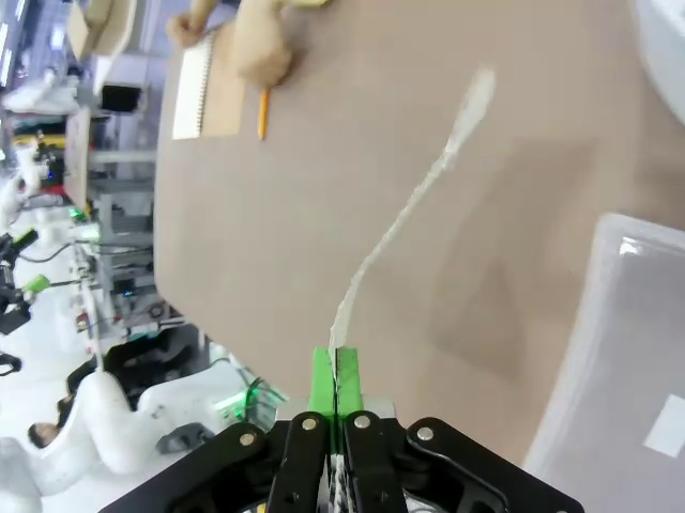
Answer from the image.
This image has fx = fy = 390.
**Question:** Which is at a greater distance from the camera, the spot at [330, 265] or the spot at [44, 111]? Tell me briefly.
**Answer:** The spot at [44, 111], I'd say.

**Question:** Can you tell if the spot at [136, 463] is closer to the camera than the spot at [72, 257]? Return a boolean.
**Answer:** True

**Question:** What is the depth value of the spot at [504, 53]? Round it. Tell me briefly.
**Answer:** 0.28 m, roughly.

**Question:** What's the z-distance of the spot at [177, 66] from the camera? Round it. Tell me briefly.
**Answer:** About 0.73 m from the camera.

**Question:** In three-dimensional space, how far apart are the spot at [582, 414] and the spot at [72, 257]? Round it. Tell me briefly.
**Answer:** That's roughly 2.76 m.

